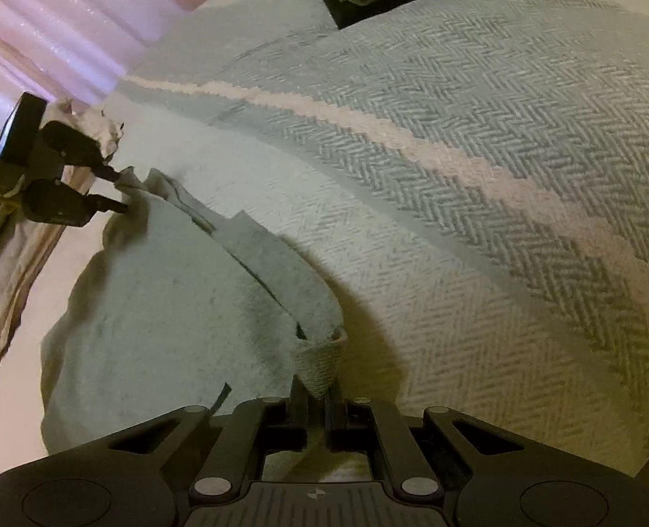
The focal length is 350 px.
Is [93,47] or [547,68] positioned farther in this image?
[93,47]

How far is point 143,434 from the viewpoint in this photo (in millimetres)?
69

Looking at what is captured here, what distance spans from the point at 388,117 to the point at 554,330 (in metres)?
0.206

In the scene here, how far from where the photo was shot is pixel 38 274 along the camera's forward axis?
1.920 ft

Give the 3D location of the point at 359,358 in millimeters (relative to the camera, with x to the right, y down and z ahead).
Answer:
(20, 54, 196)

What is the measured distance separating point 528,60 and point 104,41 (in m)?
1.712

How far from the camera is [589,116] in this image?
184 millimetres

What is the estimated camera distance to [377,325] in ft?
0.656

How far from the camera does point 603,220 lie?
15.9 cm

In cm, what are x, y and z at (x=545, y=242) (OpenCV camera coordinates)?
(12.6, -1.5, 17.3)

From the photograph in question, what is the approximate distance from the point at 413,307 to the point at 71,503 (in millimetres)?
184

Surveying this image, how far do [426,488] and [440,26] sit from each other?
391mm

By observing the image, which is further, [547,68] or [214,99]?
[214,99]

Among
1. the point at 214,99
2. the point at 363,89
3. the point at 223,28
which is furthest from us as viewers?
the point at 223,28

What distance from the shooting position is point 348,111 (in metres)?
0.297

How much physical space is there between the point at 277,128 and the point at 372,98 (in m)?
0.100

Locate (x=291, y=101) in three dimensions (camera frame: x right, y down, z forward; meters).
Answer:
(-0.034, -0.173, 0.345)

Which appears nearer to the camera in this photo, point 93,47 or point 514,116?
point 514,116

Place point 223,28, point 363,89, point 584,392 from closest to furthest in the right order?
point 584,392 → point 363,89 → point 223,28

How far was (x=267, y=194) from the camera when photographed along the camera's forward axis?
0.296m

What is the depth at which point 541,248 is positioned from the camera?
0.172 metres

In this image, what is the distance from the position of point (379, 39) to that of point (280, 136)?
16.2 centimetres

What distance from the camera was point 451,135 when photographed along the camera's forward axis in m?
0.234
